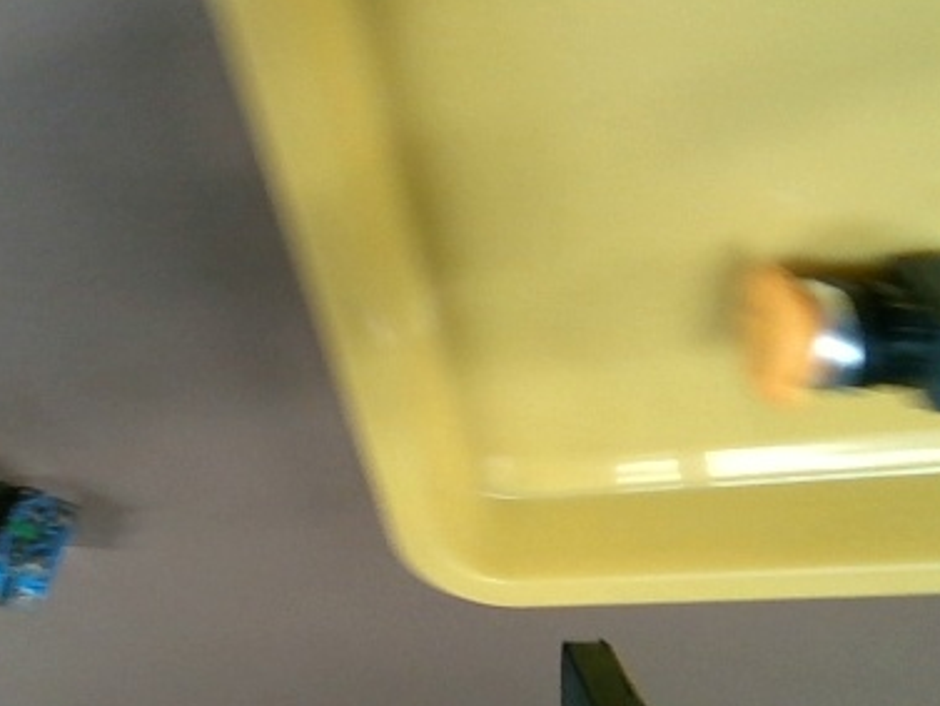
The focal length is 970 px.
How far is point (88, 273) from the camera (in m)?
0.311
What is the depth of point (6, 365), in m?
0.342
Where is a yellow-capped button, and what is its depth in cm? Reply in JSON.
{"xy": [923, 335], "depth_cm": 23.9}
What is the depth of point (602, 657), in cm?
13.9
